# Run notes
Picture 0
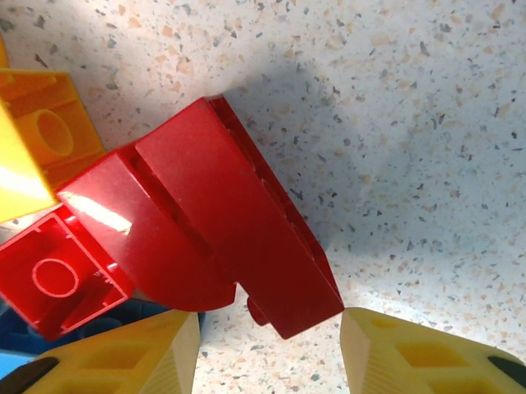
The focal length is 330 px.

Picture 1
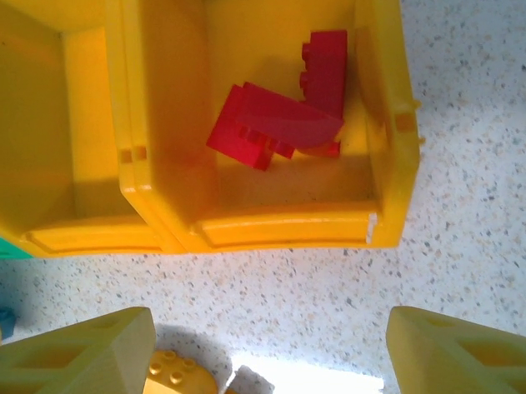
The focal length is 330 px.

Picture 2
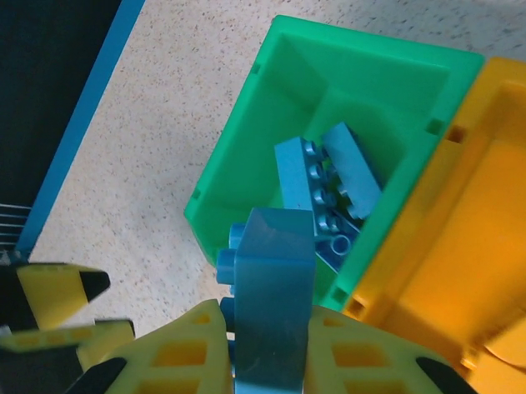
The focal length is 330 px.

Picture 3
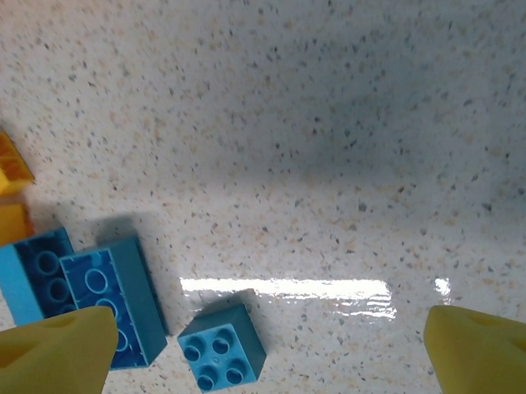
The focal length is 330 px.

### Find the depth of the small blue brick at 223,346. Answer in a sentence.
It's roughly 6.0 inches from the lens.

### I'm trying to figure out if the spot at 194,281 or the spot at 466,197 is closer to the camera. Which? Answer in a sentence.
It's the spot at 466,197.

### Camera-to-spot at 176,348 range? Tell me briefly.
Depth: 7.2 inches.

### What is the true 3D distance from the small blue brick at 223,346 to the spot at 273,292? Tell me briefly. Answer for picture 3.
About 1.4 inches, straight-line.

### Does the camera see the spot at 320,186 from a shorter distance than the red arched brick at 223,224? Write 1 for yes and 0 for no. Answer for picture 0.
0

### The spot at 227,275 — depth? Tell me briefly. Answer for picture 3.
About 6.6 inches.

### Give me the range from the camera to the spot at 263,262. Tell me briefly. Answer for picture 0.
About 3.2 inches.

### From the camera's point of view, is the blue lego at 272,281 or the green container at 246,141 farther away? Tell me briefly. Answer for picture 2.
Farther: the green container

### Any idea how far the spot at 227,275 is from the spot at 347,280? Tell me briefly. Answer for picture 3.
About 2.4 inches apart.

